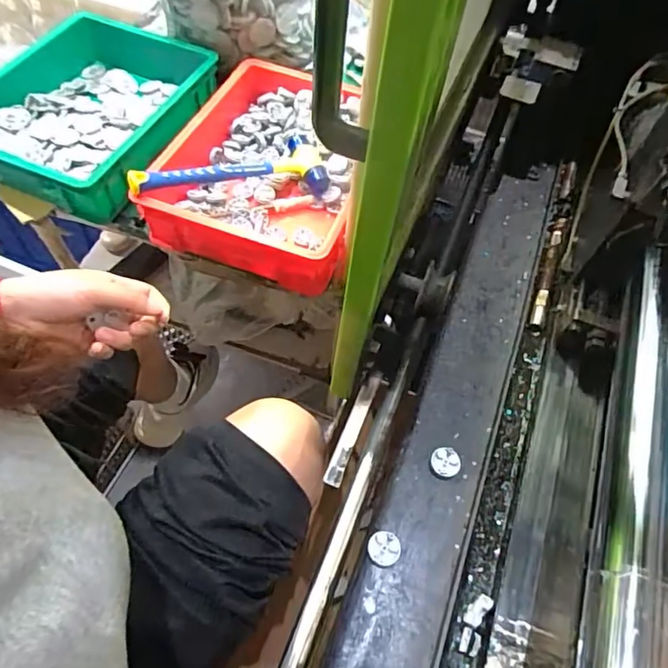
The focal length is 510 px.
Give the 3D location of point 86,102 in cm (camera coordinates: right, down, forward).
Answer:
(-40.4, -37.8, 83.6)

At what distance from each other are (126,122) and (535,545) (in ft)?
2.629

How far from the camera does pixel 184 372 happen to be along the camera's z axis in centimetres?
94.3

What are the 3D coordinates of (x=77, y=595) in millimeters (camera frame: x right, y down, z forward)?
(-112, 114, 223)

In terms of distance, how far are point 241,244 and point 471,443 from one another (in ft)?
1.153

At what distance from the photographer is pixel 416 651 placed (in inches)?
17.32

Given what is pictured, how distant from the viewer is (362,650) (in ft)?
1.436

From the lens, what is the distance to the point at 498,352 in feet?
1.991

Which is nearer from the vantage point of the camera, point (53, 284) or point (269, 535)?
point (53, 284)

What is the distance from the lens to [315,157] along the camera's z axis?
29.83 inches

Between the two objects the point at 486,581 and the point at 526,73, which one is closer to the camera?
the point at 486,581

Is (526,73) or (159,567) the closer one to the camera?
(159,567)

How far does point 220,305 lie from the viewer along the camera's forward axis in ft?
3.009

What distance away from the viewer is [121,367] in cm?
57.9

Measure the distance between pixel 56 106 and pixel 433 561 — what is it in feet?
2.743

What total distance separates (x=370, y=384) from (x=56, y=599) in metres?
0.329

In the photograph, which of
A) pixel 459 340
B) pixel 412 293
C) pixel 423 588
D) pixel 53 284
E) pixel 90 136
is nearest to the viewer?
pixel 53 284

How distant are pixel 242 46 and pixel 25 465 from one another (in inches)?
29.81

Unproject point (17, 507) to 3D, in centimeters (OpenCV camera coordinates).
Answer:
(-15.3, 8.4, 24.6)

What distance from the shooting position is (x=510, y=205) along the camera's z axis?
2.439ft

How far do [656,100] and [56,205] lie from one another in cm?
79.2

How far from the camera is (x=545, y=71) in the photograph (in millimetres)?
651

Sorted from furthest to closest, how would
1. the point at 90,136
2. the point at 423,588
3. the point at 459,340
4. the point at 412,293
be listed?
the point at 90,136 > the point at 459,340 > the point at 412,293 > the point at 423,588
